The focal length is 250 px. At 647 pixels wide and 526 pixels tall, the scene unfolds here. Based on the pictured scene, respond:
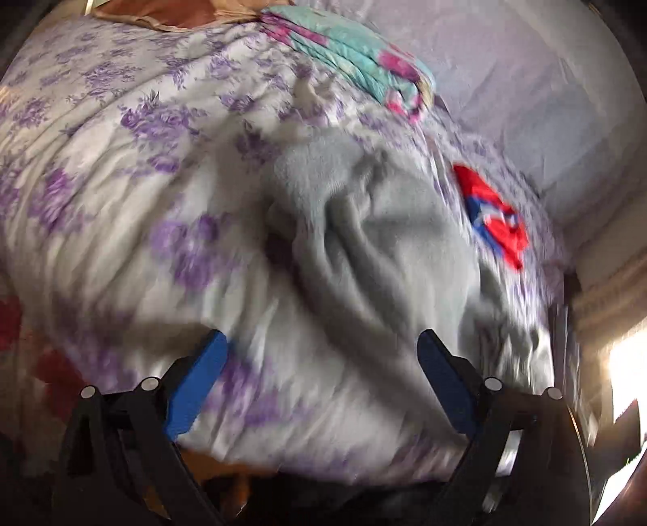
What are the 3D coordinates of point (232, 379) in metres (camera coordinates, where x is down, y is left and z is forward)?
(0.054, 0.043, 0.104)

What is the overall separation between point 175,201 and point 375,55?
508 millimetres

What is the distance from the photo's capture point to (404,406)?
14.2cm

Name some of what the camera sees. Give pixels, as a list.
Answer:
- purple-flowered sheet [121, 134]

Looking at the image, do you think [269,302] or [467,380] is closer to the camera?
[467,380]

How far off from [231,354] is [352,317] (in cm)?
6.5

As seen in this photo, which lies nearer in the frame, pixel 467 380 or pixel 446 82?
pixel 467 380

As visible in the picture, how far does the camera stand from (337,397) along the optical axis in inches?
4.95

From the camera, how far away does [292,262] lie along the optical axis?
0.142 m

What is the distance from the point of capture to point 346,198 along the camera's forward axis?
4.88 inches

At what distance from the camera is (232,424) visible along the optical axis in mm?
99

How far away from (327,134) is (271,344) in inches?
4.69

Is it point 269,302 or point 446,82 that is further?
point 446,82

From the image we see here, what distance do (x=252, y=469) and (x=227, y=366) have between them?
64 mm

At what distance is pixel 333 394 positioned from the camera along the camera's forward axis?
4.91 inches

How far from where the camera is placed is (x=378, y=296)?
0.428 feet

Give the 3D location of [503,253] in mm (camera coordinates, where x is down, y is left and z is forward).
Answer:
(-25, -382, 422)

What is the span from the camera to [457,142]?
64.9cm
